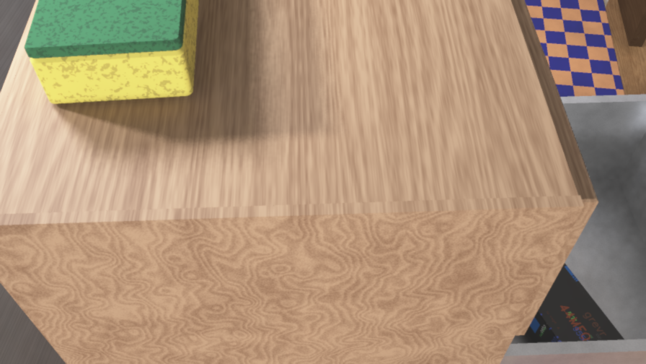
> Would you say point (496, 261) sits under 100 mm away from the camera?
no
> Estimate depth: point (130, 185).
about 273 mm
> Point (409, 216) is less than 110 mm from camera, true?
no
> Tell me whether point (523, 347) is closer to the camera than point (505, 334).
no
